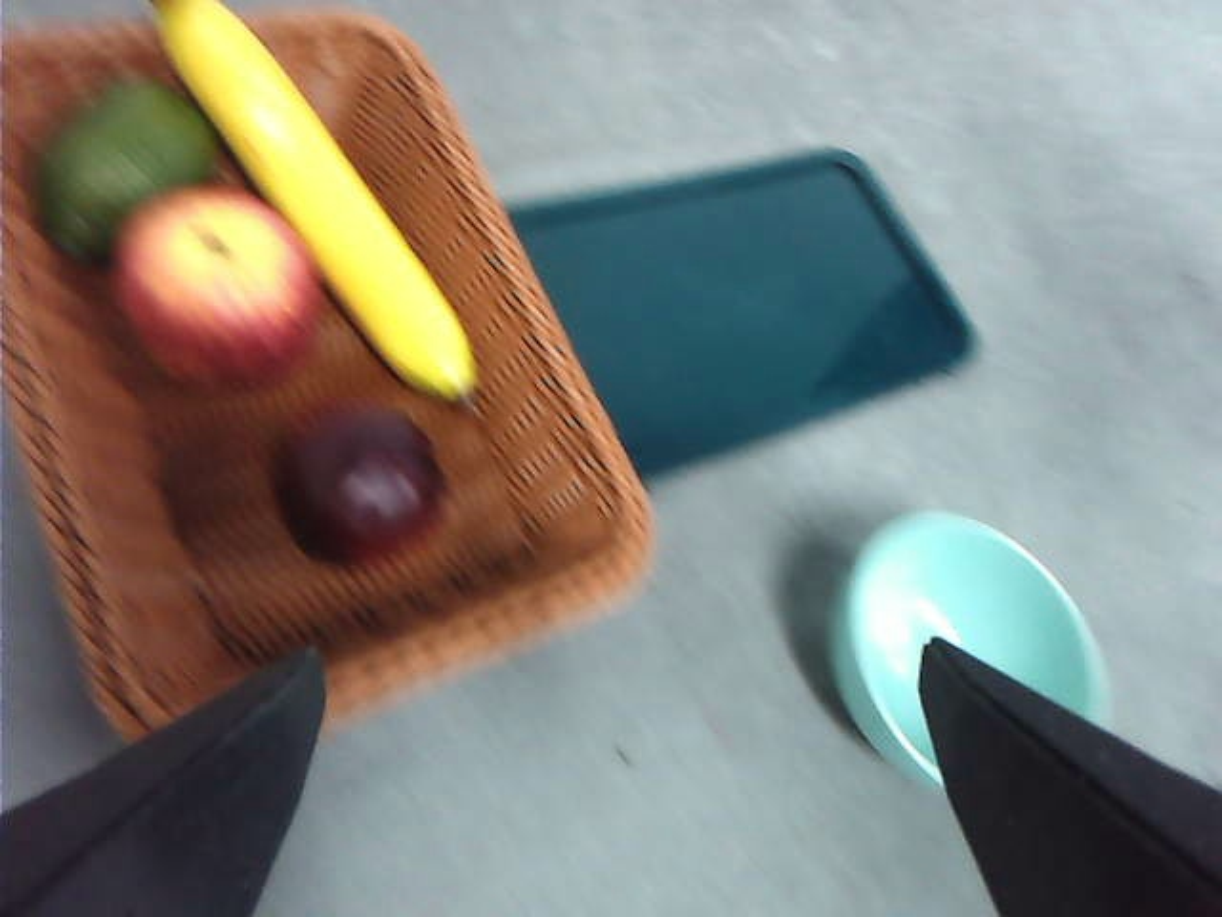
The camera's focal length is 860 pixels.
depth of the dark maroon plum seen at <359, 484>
30.4 centimetres.
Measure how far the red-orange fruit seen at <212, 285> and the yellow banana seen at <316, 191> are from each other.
7.4 centimetres.
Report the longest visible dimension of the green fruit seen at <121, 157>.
7.4 centimetres.
